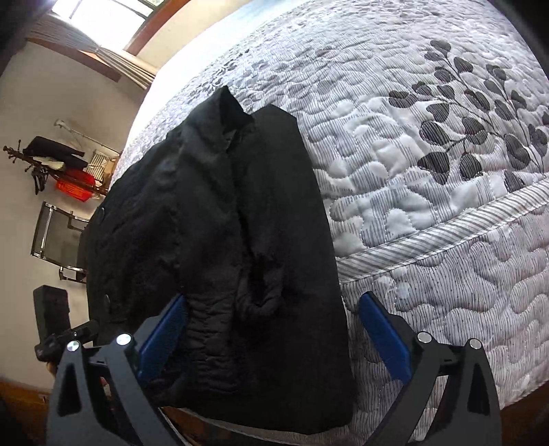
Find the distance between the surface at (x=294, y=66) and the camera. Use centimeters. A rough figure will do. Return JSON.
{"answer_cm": 19}
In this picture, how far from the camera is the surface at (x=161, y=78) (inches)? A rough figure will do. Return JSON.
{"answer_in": 32}
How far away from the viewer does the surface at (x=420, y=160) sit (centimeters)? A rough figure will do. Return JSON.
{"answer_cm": 10}
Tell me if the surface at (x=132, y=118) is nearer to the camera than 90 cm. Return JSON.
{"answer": false}
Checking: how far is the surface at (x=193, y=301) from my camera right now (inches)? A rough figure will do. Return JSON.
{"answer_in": 4}
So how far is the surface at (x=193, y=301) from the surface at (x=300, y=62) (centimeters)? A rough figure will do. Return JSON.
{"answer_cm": 26}
